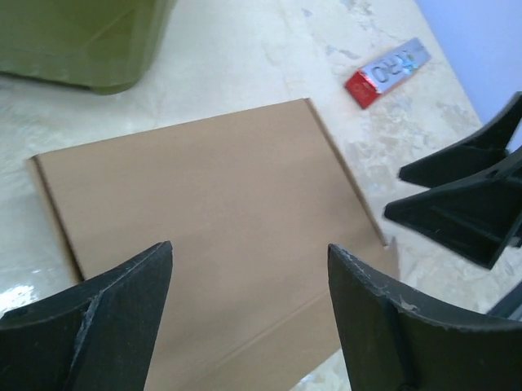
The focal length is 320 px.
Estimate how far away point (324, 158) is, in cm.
32.6
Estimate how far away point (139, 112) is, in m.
0.323
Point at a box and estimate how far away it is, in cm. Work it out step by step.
Position in the image: (205, 212)
Endpoints: (164, 128), (304, 376)
Size in pixels = √((304 - 164)² + (376 - 128)²) = 285 px
True size ≈ 22.5 cm
Depth = focal length × true size / size in pixels = 320 × 22.5 / 285 = 25.3 cm
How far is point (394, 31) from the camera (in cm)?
59.6
